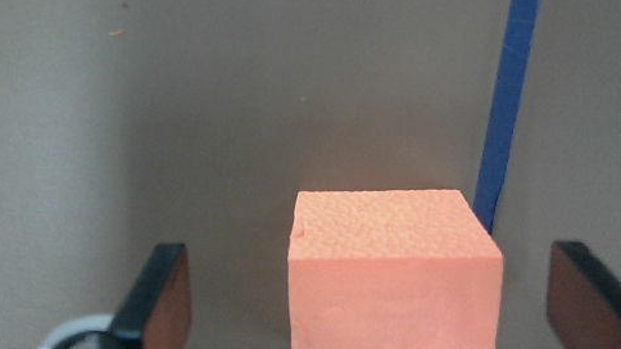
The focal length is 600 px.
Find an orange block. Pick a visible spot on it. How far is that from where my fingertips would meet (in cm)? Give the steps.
Where the fingertips would meet: pixel (366, 259), depth ≈ 15.9 cm
Orange block: pixel (394, 270), depth ≈ 16.0 cm
Ahead = object depth − fingertip depth = 16.0 − 15.9 = 0.1 cm
Right of the fingertips ≈ 0.7 cm
Down from the fingertips ≈ 0.3 cm
Distance = √(ahead² + right² + down²) = √(0.1² + 0.7² + 0.3²) = 0.8 cm
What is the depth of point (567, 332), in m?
0.132
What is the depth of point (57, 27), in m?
0.208
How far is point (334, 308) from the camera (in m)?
0.161
